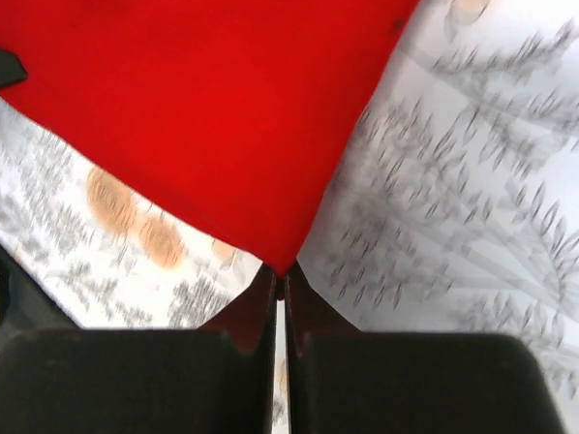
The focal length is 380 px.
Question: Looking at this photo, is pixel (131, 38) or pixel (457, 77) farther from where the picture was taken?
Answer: pixel (131, 38)

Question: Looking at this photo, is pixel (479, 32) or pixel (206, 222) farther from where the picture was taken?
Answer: pixel (206, 222)

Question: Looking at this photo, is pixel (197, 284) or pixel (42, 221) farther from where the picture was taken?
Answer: pixel (42, 221)

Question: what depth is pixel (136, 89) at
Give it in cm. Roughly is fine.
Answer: 16 centimetres

